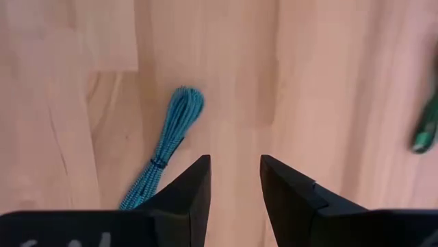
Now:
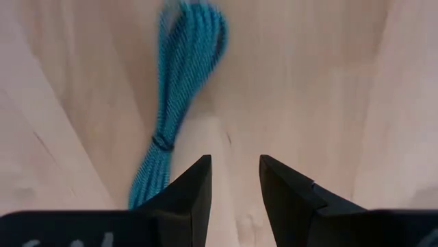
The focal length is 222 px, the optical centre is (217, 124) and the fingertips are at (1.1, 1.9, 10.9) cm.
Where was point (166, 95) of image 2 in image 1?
[167, 132]
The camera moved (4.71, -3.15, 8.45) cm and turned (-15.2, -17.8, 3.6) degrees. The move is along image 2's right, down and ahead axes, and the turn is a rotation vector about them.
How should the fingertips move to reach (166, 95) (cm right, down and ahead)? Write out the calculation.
Match in image 1: (167, 132)
Lens distortion: small
Without the rotation = (167, 132) rotated by (15.2, 17.8, -3.6) degrees = (236, 73)
Shift in x = 236 - 166 = 70 px
Pixels from centre = 236 - 217 = 19 px
Depth = (focal length * move right - pixels from centre * move ahead) / shift = (222 * 4.71 - 19 * 8.45) / 70 = (1045.62 - 160.55) / 70 = 885.07 / 70 = 12.6 cm
Right of the camera = (x - centre x) * depth / focal length = (166 - 217) * 12.6 / 222 = -2.9 cm
Down from the camera = (y - centre y) * depth / focal length = (95 - 124) * 12.6 / 222 = -1.6 cm
Offset = (right, down, depth) - fingertips = (-2.9, -1.6, 12.6) - (1.1, 1.9, 10.9) = (-4.0, -3.5, 1.7) cm
Between the fingers? no
